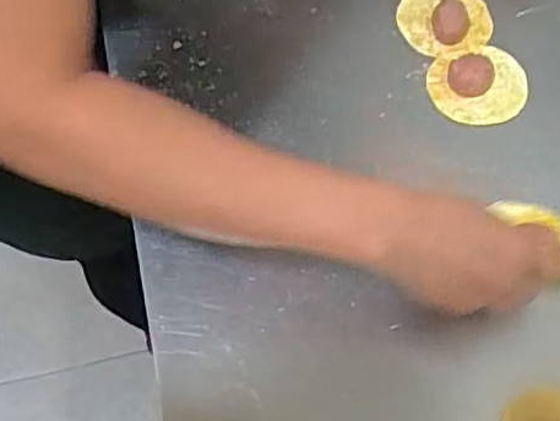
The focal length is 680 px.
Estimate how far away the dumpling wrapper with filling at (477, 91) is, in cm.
57.6
